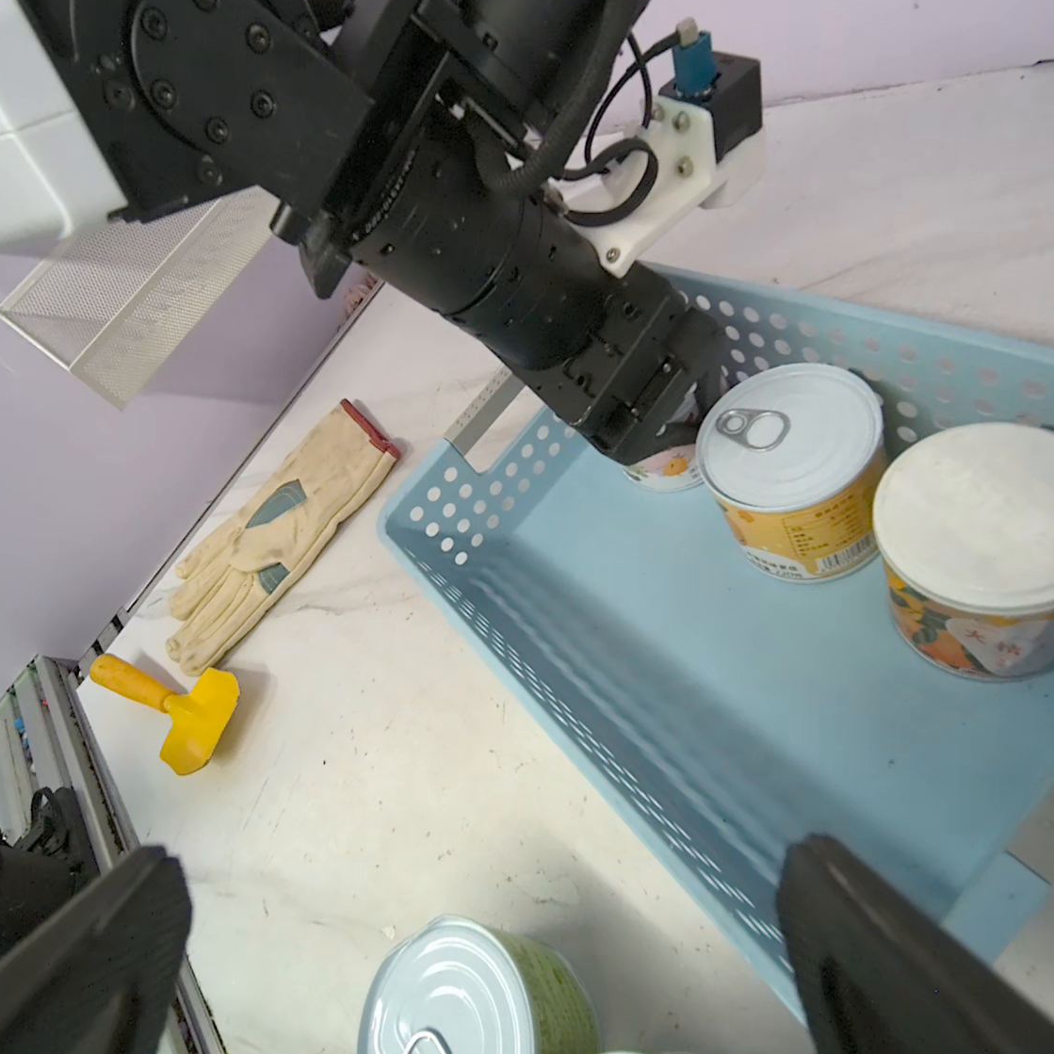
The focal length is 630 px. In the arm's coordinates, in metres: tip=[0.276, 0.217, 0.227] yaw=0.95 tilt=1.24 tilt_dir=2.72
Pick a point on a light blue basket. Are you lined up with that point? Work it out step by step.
Light blue basket: at (736, 696)
Where the gripper would land if lowered vertically: (764, 1019)
Offset right in the image ~ 0.021 m, after correcting for the viewing angle (in raw pixels, the point is left of the landing spot)
Offset up in the image ~ 0.111 m
Image right, in the arm's axes = (cos(yaw), sin(yaw)) = (cos(0.95), sin(0.95)) = (0.582, 0.813)
Image up, in the arm's axes = (-sin(yaw), cos(yaw)) = (-0.813, 0.582)
Move = offset right * image right + offset up * image up = 0.021 * (0.582, 0.813) + 0.111 * (-0.813, 0.582) = (-0.078, 0.082) m
Goal = tip + move = (0.276, 0.217) + (-0.078, 0.082) = (0.198, 0.299) m
Distance to move = sqrt((-0.078)**2 + 0.082**2) = 0.113 m
Lined up (within 0.02 m)? 0.113 >= 0.02, so no
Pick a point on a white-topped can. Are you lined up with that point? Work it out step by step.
White-topped can: at (792, 433)
Where the gripper would land if lowered vertically: (764, 1019)
Offset right in the image ~ 0.079 m
Offset up in the image ~ 0.185 m
Image right, in the arm's axes = (cos(yaw), sin(yaw)) = (cos(0.95), sin(0.95)) = (0.582, 0.813)
Image up, in the arm's axes = (-sin(yaw), cos(yaw)) = (-0.813, 0.582)
Move = offset right * image right + offset up * image up = 0.079 * (0.582, 0.813) + 0.185 * (-0.813, 0.582) = (-0.104, 0.172) m
Goal = tip + move = (0.276, 0.217) + (-0.104, 0.172) = (0.172, 0.389) m
Distance to move = sqrt((-0.104)**2 + 0.172**2) = 0.201 m
Lined up (within 0.02 m)? 0.201 >= 0.02, so no
